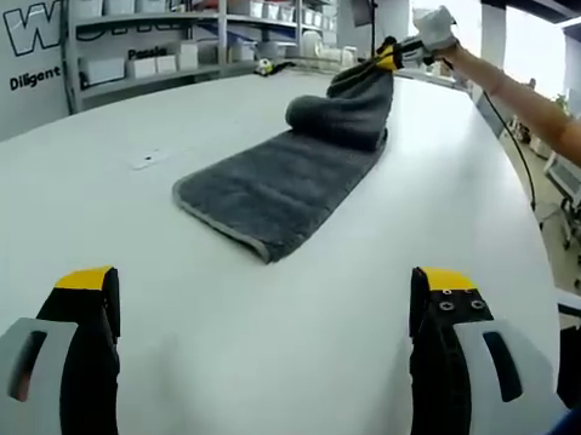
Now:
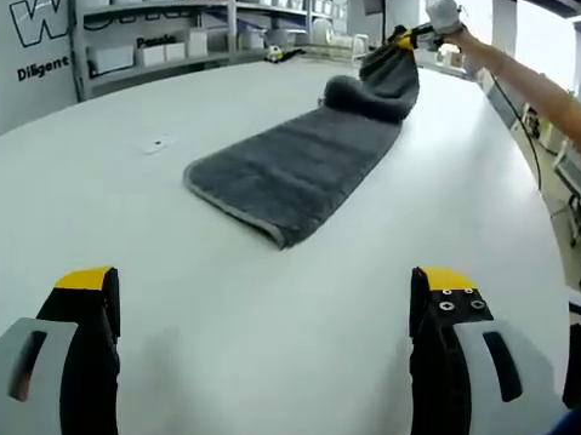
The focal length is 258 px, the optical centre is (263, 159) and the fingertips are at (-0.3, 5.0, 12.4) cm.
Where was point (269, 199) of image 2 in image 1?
[255, 215]
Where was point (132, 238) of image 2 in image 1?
[125, 250]
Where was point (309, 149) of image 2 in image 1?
[295, 165]
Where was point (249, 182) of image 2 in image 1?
[235, 198]
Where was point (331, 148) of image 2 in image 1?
[316, 164]
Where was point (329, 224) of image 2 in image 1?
[314, 239]
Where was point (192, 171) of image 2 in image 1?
[181, 187]
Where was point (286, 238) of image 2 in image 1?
[271, 253]
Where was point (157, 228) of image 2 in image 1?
[147, 242]
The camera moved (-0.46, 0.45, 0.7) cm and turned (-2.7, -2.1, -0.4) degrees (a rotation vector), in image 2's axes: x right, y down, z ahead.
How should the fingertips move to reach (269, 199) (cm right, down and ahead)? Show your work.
In image 1: (255, 215)
Lens distortion: small
Without the rotation = (255, 215) rotated by (2.7, 2.1, 0.4) degrees = (264, 202)
Disparity in x = 264 - 269 = -5 px, too small to triangulate
Depth ≈ 24.8 cm
Right of the camera = (x - centre x) · depth / focal length = (269 - 263) · 24.8 / 258 = 0.6 cm
Down from the camera = (y - centre y) · depth / focal length = (199 - 159) · 24.8 / 258 = 3.8 cm
Offset = (right, down, depth) - fingertips = (0.6, 3.8, 24.8) - (-0.3, 5.0, 12.4) = (0.9, -1.2, 12.4) cm
Would closing now pinch that exact spot? no
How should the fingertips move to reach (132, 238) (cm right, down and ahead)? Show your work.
In image 1: (125, 250)
Lens distortion: too large to triangulate
Depth ≈ 20.5 cm
Right of the camera ≈ -11.9 cm
Down from the camera ≈ 7.1 cm
Offset = (right, down, depth) - fingertips = (-11.9, 7.1, 20.5) - (-0.3, 5.0, 12.4) = (-11.6, 2.1, 8.1) cm
Would closing now pinch that exact spot? no
